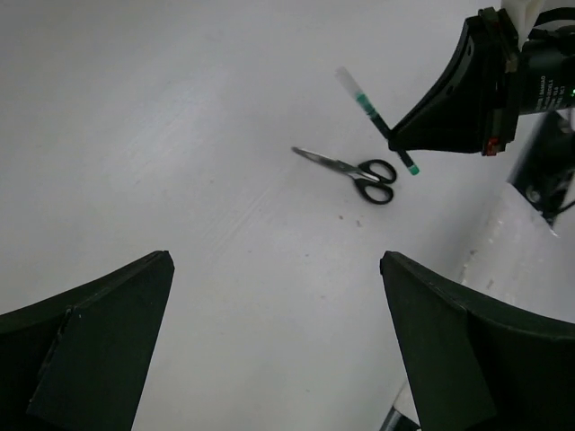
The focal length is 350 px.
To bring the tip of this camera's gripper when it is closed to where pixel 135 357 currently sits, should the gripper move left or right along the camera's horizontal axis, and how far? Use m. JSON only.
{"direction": "left", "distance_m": 0.045}

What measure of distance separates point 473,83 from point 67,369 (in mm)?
307

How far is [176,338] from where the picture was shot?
379 mm

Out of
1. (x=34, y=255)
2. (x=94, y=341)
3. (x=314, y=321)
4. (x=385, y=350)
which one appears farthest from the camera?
(x=385, y=350)

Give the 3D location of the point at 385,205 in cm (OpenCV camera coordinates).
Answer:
(13.5, -2.2, 49.6)

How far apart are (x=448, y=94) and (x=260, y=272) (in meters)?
0.270

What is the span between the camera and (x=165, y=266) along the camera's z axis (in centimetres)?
14.4

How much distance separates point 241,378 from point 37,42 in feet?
1.393

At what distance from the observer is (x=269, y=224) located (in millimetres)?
432

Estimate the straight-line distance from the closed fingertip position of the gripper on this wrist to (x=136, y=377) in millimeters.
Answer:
67

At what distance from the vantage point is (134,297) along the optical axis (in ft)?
0.378

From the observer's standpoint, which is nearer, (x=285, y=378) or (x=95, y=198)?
(x=95, y=198)

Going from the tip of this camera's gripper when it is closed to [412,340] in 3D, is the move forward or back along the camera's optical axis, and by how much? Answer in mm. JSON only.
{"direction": "back", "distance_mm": 35}

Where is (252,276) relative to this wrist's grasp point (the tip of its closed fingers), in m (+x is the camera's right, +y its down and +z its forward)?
(-0.038, 0.050, 0.267)

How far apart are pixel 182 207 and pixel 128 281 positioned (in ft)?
0.975

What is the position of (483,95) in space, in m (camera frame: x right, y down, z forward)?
(0.152, -0.098, 0.273)

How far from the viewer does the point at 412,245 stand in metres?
0.504

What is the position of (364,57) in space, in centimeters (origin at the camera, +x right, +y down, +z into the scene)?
(10.9, -24.1, 51.6)

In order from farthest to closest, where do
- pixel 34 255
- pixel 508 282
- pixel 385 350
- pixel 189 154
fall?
1. pixel 508 282
2. pixel 385 350
3. pixel 189 154
4. pixel 34 255

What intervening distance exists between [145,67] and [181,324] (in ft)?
0.968

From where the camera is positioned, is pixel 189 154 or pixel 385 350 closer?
pixel 189 154

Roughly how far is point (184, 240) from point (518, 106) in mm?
339

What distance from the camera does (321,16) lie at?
49.8cm

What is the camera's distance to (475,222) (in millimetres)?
553

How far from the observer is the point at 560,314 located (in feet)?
1.939

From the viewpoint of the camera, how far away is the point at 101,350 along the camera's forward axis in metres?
0.095
